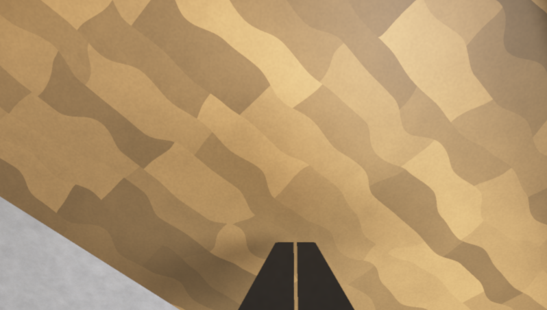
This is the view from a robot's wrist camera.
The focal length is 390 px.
larger camera distance the point at x=419, y=127 or the point at x=209, y=282 ... point at x=209, y=282
Euclidean distance the point at x=189, y=101 to the point at x=11, y=40 (cm) ... 4.9
camera range to the point at x=192, y=134 (cm) ... 11.5
depth at the point at x=99, y=205 (cm) ... 12.8
less depth (the point at x=528, y=211 vs the point at x=11, y=40) ... point at x=11, y=40
